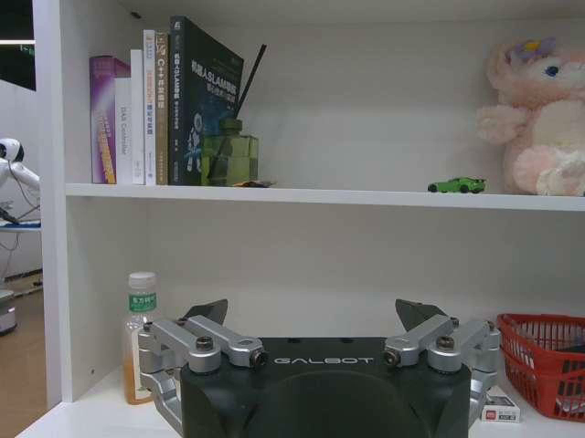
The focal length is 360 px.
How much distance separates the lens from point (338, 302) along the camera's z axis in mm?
742

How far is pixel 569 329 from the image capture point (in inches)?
26.93

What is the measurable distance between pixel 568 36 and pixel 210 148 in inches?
26.44

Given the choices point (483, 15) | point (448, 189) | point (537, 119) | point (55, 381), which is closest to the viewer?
point (448, 189)

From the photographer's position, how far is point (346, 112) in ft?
2.313

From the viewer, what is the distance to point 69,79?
20.85 inches

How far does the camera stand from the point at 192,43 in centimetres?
56.2

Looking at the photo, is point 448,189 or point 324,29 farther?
point 324,29

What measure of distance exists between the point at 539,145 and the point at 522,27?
0.269 meters

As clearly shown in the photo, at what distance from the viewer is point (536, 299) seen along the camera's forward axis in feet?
2.291

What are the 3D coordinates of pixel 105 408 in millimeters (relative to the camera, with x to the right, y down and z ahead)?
(-291, 285, 552)

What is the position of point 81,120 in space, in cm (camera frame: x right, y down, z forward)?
(-33.2, -16.2, 55.8)

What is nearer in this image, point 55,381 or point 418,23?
point 418,23

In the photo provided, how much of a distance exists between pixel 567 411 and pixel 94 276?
78.3cm

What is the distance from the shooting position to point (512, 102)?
60.3 cm

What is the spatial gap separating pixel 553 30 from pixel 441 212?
37.8cm

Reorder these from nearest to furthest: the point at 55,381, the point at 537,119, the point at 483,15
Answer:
the point at 537,119, the point at 483,15, the point at 55,381

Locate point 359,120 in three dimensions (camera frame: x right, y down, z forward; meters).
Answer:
(0.129, -0.203, 0.704)

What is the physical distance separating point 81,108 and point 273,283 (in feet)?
1.523

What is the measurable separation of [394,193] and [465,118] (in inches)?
12.79

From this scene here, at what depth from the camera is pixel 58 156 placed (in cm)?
52.6

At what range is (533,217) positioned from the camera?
0.684 meters
